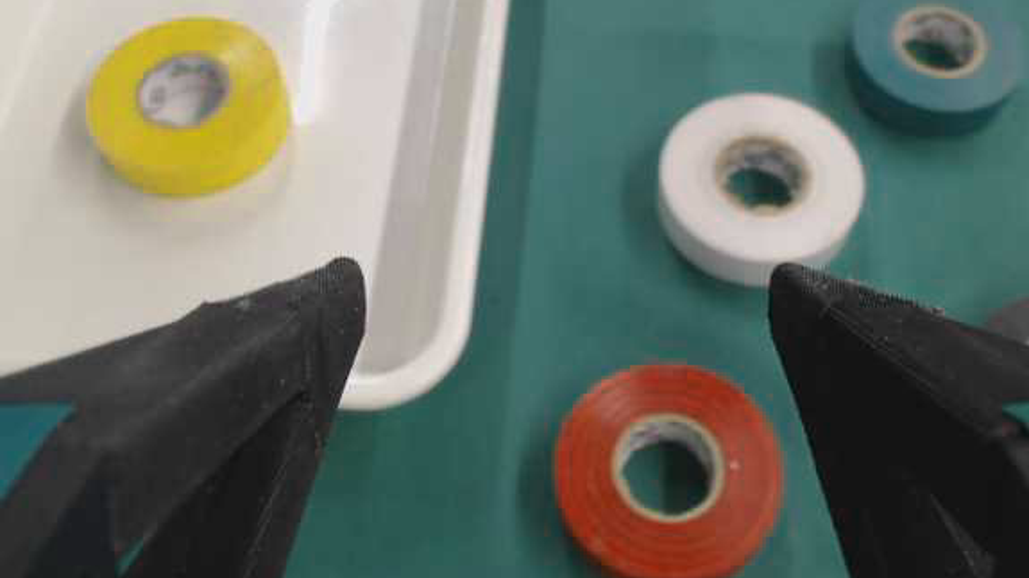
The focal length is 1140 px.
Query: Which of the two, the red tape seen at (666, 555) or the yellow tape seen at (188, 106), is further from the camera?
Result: the yellow tape
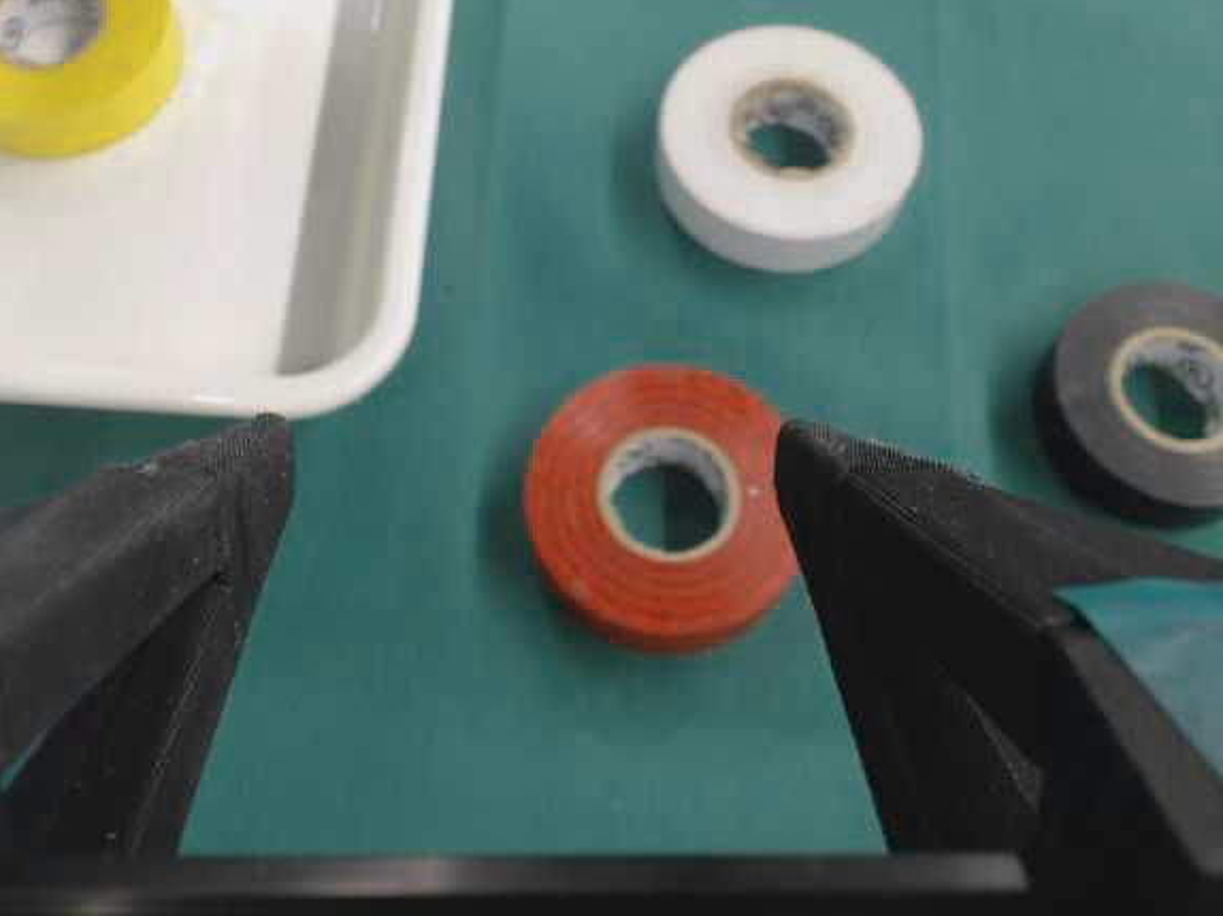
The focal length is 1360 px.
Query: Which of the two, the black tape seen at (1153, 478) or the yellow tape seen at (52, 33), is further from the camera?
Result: the yellow tape
